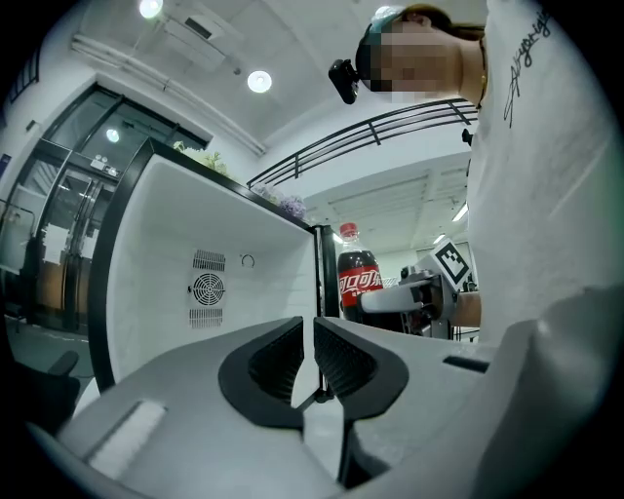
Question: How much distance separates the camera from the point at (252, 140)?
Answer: 304.2 cm

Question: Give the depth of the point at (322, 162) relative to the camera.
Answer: 239.4 cm

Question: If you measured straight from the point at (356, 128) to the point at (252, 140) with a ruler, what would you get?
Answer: 253.1 cm

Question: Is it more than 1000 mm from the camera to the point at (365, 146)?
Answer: Yes

